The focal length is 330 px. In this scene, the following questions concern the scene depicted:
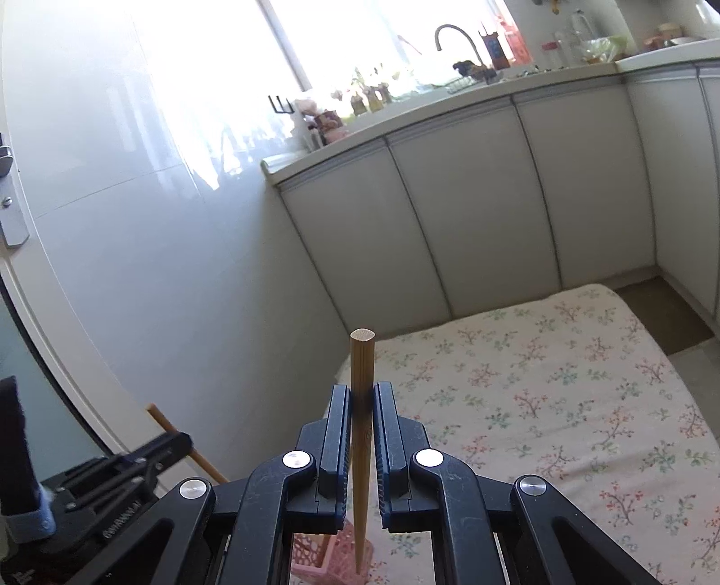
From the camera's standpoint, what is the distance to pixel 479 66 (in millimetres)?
977

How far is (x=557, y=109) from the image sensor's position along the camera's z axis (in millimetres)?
699

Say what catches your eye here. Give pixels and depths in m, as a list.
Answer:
- pink basket (315, 554): 0.311 m
- floral tablecloth (563, 383): 0.411 m

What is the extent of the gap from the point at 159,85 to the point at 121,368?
0.694 m

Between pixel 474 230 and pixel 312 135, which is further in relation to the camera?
pixel 312 135

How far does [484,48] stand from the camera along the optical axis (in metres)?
1.030

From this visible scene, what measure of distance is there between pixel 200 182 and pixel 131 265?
0.307m

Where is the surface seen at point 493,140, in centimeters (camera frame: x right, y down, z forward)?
(36.3, -45.1, 79.8)

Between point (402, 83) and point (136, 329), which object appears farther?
point (402, 83)

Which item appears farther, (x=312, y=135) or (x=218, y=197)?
(x=312, y=135)

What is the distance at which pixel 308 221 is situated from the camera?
1.056 meters

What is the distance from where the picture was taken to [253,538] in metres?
0.043

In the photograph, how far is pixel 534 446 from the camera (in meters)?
0.351

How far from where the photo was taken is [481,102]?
0.754 metres

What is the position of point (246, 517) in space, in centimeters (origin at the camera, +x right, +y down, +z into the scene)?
(-2.0, 3.7, 4.7)

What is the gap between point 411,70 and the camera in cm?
122.2

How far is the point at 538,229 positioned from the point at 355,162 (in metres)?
0.575

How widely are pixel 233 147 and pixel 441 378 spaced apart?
83.1cm
